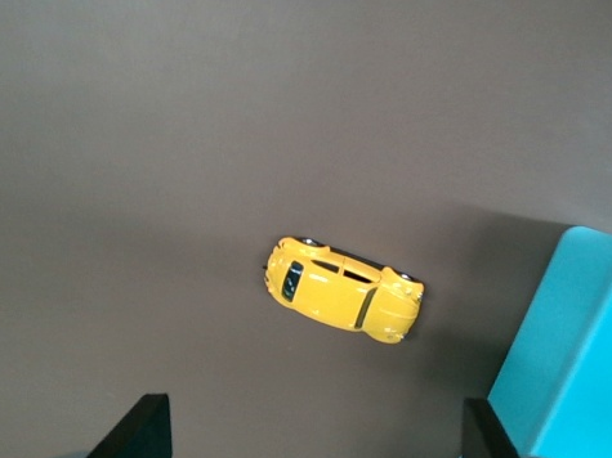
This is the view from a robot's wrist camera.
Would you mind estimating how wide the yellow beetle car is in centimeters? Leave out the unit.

5.0

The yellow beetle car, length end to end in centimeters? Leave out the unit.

10.5

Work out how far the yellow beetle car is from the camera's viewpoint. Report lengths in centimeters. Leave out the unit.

32.0

